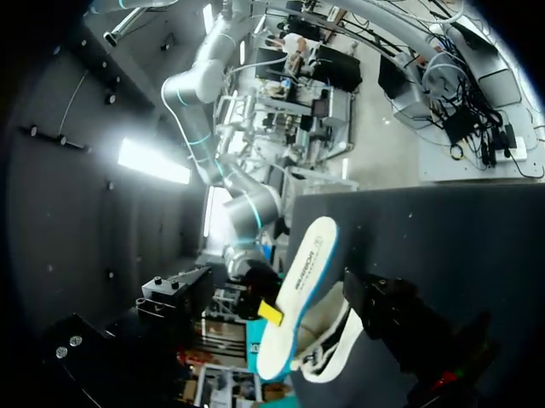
The estimated depth of the point at (x=134, y=262) from the camera is 2.49m.
From the lens, the point at (x=156, y=143) is about 2.52m away.
The estimated depth of the point at (x=417, y=122) from the camera is 0.67m.
The point at (x=306, y=354) appears at a camera distance of 0.21m.
The direct distance between the point at (x=291, y=253) and the point at (x=134, y=262) works out to 3.35m.
